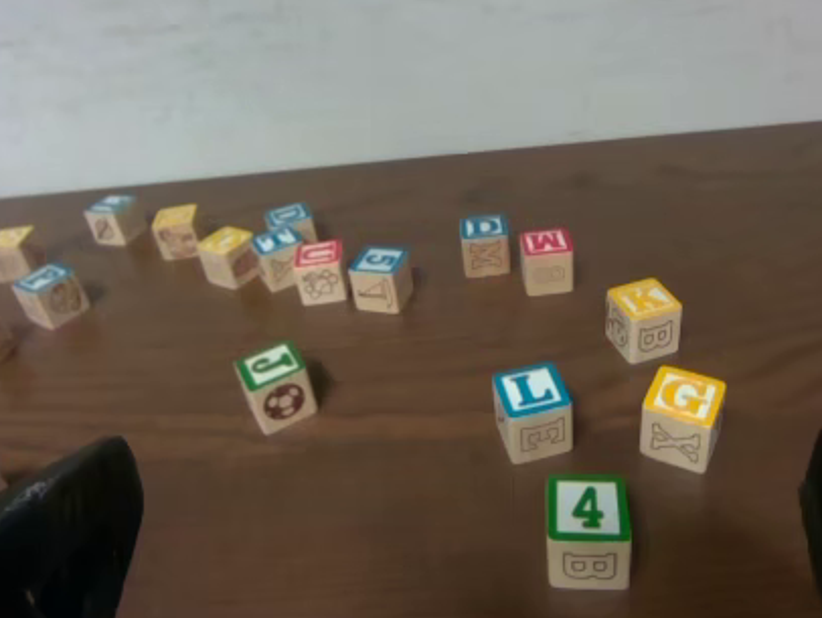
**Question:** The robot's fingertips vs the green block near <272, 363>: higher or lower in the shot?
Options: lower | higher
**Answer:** lower

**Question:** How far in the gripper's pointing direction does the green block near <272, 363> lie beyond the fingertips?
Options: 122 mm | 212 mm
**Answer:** 212 mm

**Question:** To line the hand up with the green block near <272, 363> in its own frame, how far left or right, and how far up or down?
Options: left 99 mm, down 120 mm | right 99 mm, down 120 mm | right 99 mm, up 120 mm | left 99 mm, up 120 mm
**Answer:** left 99 mm, down 120 mm

